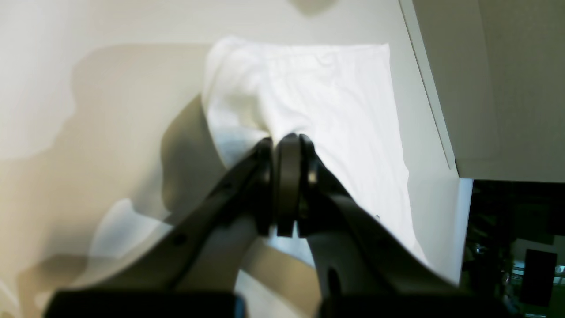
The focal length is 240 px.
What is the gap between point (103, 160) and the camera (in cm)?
14.8

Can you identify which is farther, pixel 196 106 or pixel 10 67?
pixel 196 106

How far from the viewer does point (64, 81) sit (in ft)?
0.452

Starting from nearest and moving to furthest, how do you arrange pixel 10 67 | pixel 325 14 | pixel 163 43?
1. pixel 10 67
2. pixel 163 43
3. pixel 325 14

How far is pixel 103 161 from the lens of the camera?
14.8 centimetres

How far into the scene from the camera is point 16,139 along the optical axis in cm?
12.4

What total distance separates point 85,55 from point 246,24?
0.413 ft

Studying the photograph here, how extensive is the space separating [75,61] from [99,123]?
0.038 metres

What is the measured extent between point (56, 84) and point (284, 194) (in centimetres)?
14.9

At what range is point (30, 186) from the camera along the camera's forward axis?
127 mm

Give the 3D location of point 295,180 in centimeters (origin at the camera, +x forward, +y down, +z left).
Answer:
(9.8, 0.8, -0.4)

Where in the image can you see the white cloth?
(327, 101)

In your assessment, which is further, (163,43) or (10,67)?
(163,43)

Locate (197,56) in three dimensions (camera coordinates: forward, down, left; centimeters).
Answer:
(18.7, -8.2, 7.0)

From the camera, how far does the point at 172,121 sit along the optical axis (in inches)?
6.88

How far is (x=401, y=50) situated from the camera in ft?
1.338

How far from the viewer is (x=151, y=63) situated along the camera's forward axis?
0.167 meters

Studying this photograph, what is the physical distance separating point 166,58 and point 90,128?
7.0cm
